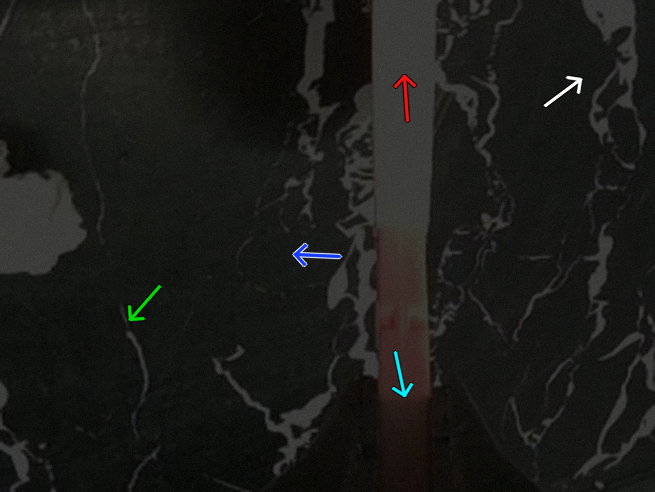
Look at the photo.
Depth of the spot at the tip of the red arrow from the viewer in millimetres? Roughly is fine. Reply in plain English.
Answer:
The camera is separated from the spot at the tip of the red arrow by 133 millimetres.
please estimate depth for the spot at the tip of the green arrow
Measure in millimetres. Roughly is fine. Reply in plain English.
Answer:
From the lens, the spot at the tip of the green arrow is about 270 millimetres away.
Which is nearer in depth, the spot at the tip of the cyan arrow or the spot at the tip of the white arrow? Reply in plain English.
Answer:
Measured from the camera, the closer of the spot at the tip of the cyan arrow and the spot at the tip of the white arrow is the spot at the tip of the cyan arrow.
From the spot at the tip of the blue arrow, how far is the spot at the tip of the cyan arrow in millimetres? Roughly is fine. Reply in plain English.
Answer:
The estimated distance from the spot at the tip of the cyan arrow to the spot at the tip of the blue arrow is 156 millimetres.
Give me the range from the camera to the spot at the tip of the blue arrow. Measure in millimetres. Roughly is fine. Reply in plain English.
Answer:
The distance from the camera to the spot at the tip of the blue arrow is 281 millimetres.
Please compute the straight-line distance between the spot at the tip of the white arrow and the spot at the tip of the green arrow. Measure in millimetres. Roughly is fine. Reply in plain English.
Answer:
Going straight from the spot at the tip of the white arrow to the spot at the tip of the green arrow covers 165 millimetres.
